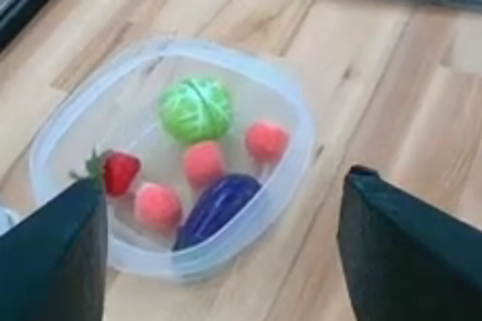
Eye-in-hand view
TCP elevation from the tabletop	298 mm
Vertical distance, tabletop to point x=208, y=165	28 mm
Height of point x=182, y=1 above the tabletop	0 mm
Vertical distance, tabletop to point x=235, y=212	34 mm
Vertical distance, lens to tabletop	390 mm
